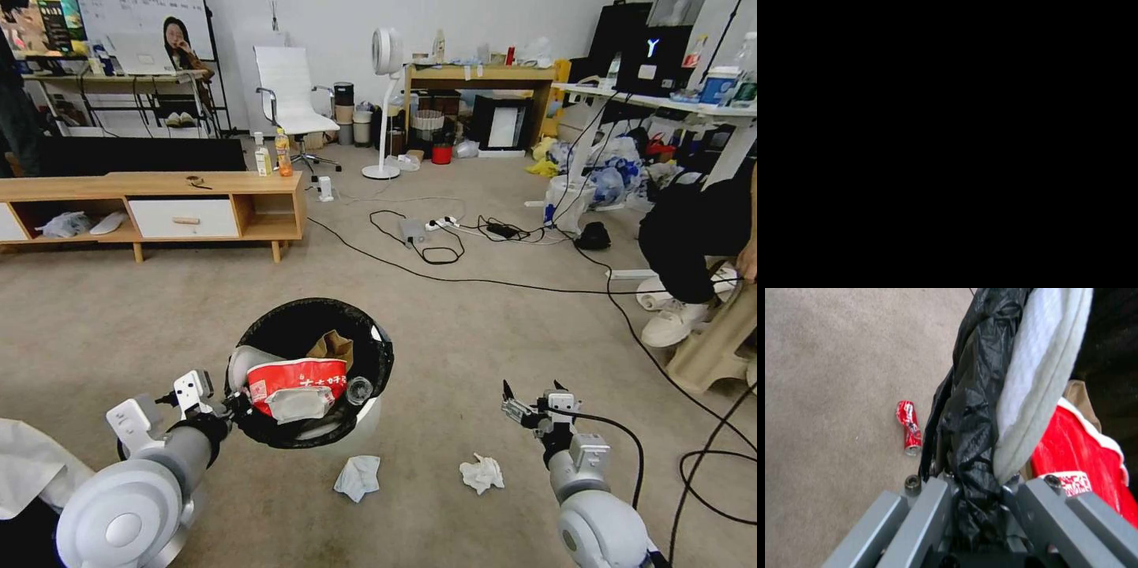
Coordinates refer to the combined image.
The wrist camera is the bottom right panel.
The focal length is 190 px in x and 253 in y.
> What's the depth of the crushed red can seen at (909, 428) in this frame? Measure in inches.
around 24 inches
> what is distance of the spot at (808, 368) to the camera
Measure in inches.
around 21 inches
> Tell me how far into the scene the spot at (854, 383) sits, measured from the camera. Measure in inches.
around 24 inches
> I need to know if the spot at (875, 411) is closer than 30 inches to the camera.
yes
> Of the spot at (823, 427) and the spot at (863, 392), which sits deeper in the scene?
the spot at (863, 392)
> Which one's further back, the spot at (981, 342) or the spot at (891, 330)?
the spot at (891, 330)
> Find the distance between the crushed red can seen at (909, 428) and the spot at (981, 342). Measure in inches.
around 21 inches
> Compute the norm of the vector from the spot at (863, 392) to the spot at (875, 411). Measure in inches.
around 2 inches
